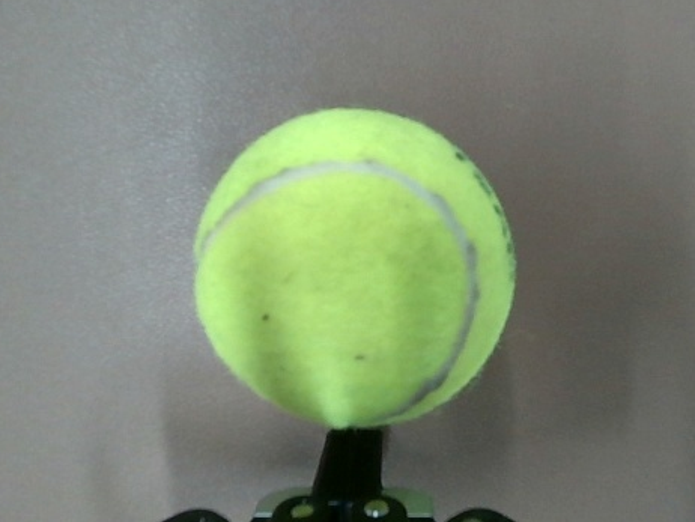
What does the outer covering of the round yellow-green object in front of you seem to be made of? Fuzzy felt
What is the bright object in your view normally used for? Playing tennis
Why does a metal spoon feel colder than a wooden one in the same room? Metal conducts heat away from your hand faster than wood does.
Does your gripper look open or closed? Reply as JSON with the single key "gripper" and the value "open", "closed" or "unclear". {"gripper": "unclear"}
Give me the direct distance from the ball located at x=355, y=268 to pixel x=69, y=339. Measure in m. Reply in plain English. About 0.096 metres, straight-line.
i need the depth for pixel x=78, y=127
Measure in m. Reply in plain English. It's 0.152 metres away.
